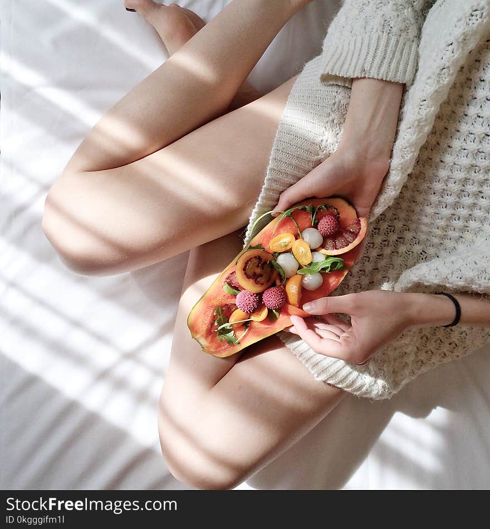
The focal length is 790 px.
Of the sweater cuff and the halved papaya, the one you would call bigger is the halved papaya.
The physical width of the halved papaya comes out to 4.6in.
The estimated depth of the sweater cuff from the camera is 39.7in.
